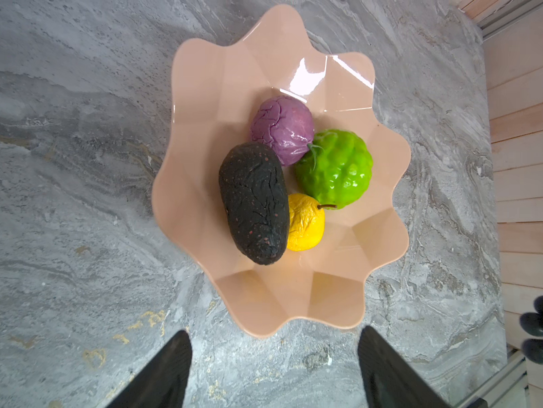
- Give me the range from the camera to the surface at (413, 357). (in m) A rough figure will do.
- In camera coordinates, the surface at (413, 357) has a depth of 0.33 metres.
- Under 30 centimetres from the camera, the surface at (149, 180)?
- Yes.
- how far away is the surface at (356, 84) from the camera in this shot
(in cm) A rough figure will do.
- Measured from the camera, the surface at (356, 84) is 24 centimetres away.
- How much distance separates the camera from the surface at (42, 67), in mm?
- From the viewpoint of this photo, the surface at (42, 67) is 171 millimetres away.
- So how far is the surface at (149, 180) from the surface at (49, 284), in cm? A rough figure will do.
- From the surface at (149, 180) to the surface at (49, 284) it is 10 centimetres.
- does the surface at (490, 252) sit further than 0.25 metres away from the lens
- Yes.
